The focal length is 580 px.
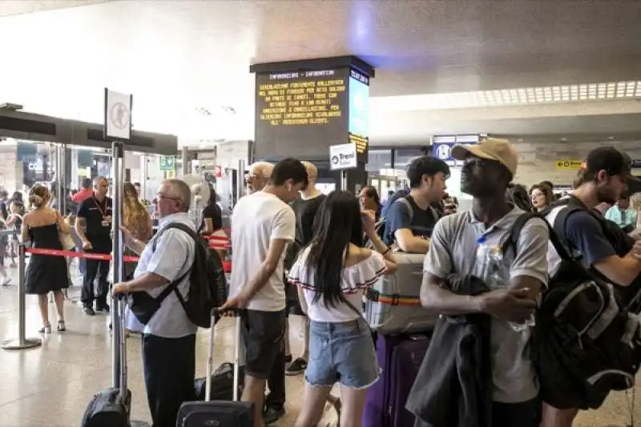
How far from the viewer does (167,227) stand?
10.5ft

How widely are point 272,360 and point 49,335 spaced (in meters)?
4.06

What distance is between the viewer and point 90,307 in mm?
7484

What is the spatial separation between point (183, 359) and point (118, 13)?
3606 millimetres

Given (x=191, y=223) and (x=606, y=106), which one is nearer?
(x=191, y=223)

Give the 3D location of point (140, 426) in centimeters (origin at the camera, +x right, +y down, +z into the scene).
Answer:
(-116, 137, 370)

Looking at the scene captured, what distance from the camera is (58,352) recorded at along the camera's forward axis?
221 inches

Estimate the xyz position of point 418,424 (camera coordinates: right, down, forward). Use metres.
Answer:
(0.34, 0.72, 1.97)

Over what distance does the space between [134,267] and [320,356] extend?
4.70m

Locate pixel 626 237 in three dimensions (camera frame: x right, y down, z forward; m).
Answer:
(1.38, 0.11, 2.59)

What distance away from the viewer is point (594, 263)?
2.30m

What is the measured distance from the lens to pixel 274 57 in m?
7.10

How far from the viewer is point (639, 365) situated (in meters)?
2.46

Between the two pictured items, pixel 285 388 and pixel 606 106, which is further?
pixel 606 106

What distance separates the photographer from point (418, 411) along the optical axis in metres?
1.88

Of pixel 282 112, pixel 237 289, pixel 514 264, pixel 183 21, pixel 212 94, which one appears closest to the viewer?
pixel 514 264

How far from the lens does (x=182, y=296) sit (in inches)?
127

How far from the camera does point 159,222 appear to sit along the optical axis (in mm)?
3369

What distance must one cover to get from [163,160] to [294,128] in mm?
12535

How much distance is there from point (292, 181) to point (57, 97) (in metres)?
9.60

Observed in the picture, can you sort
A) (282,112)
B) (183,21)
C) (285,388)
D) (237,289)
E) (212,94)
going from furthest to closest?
(212,94) > (282,112) > (183,21) > (285,388) > (237,289)

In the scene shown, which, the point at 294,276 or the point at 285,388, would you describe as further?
the point at 285,388

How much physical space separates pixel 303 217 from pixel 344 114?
3166 millimetres
